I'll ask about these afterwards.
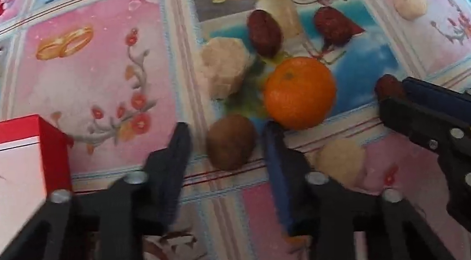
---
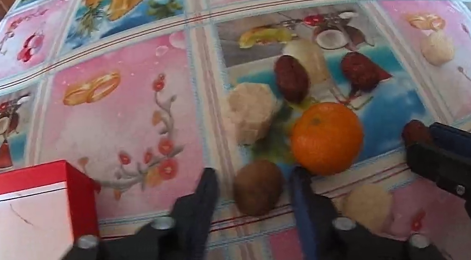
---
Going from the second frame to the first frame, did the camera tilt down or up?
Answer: Down
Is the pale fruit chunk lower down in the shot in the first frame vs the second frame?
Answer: No
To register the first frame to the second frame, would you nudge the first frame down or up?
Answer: Down
